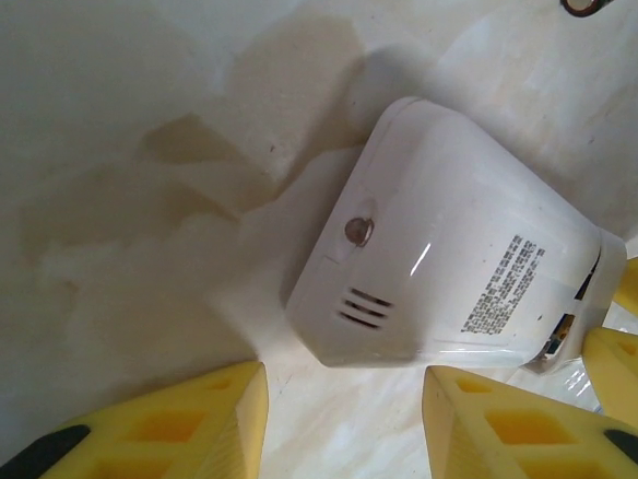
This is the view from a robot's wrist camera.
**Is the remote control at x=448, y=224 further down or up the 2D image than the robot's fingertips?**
up

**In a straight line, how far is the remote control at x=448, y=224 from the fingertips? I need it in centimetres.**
~4.2 centimeters

